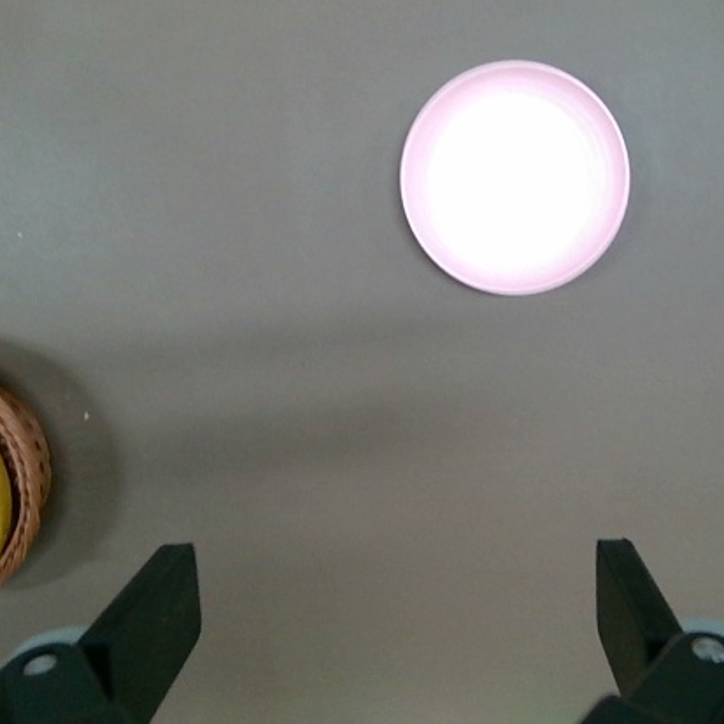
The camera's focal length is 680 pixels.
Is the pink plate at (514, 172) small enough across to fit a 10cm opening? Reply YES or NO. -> NO
